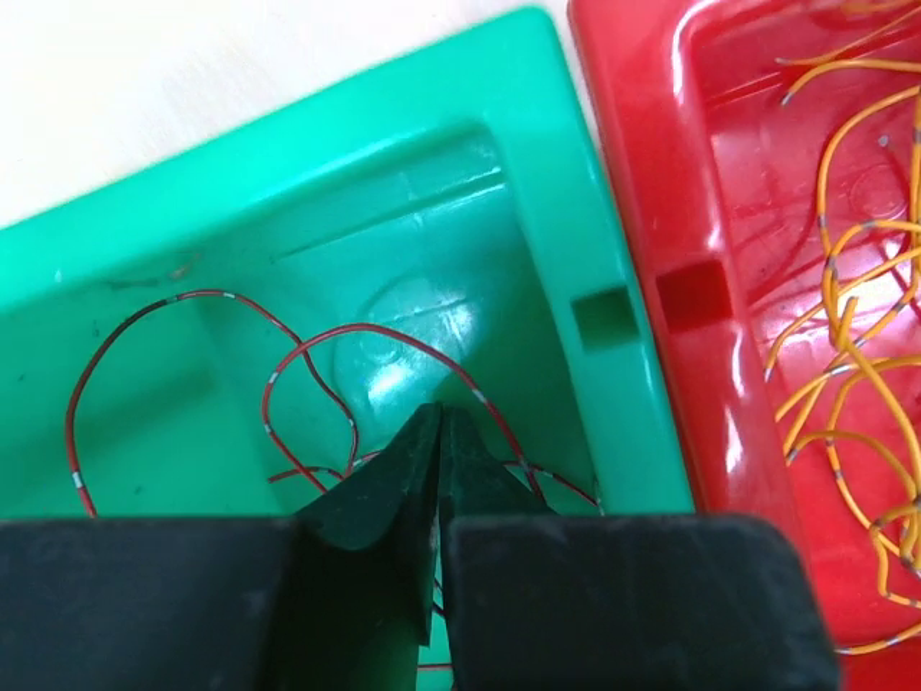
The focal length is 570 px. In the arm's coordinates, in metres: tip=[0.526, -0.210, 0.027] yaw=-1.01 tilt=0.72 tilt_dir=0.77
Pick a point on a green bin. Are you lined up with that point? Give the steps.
Green bin: pixel (433, 202)
Going straight down, the gripper lands at: (444, 412)
Gap right in the picture ≈ -0.001 m
Gap up in the picture ≈ 0.054 m
Picture right, in the arm's axes = (cos(yaw), sin(yaw)) = (cos(-1.01), sin(-1.01)) = (0.532, -0.847)
Picture up, in the arm's axes = (-sin(yaw), cos(yaw)) = (0.847, 0.532)
Move = gap right × picture right + gap up × picture up = -0.001 × (0.532, -0.847) + 0.054 × (0.847, 0.532) = (0.045, 0.030) m
Goal = tip + move = (0.526, -0.210) + (0.045, 0.030) = (0.571, -0.180) m
Distance to move = √(0.045² + 0.030²) = 0.054 m
Lined up (within 0.02 m)? 0.054 ≥ 0.02, so no
